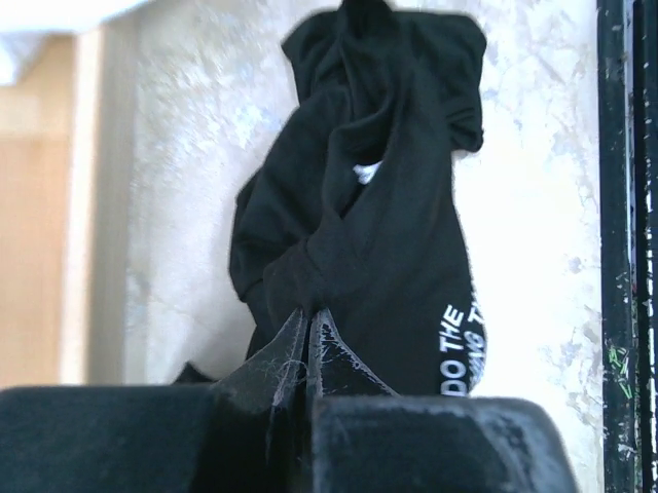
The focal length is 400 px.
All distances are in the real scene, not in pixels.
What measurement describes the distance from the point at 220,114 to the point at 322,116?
81mm

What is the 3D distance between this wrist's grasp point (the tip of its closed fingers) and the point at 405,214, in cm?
10.1

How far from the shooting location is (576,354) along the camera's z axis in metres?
0.313

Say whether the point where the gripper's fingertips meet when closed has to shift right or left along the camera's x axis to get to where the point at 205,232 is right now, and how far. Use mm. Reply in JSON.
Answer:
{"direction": "left", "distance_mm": 83}

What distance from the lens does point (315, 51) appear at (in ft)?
0.921

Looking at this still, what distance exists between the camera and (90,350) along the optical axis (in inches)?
8.92

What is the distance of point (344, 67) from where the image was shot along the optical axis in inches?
10.73

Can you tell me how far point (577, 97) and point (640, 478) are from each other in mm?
316

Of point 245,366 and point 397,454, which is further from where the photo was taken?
point 245,366

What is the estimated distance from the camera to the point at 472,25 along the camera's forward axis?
0.298 metres

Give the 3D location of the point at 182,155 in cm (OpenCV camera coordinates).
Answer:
(-10.8, -6.7, 28.4)

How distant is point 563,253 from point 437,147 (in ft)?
0.509

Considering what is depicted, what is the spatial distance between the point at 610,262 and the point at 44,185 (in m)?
0.433

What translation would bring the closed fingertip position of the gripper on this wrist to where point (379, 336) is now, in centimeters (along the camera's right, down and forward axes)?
(3.3, 2.3, 7.2)

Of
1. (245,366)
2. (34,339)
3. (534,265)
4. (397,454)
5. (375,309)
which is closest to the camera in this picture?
(397,454)

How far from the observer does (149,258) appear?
0.278m

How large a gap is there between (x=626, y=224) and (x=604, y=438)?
0.575 feet

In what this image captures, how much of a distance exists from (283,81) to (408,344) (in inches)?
8.17

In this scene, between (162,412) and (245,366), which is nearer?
(162,412)

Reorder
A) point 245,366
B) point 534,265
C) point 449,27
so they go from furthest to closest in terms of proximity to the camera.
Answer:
point 534,265 → point 449,27 → point 245,366

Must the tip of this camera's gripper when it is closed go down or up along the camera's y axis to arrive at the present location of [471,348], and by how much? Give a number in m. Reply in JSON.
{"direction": "down", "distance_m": 0.034}

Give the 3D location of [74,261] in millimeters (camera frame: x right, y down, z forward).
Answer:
(-146, 6, 223)

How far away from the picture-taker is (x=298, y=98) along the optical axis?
0.950 feet

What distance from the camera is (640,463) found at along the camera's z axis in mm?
324

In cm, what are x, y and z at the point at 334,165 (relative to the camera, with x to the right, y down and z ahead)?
(0.0, -4.9, 23.3)

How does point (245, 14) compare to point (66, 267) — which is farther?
point (245, 14)

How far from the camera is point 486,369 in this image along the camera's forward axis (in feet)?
0.995
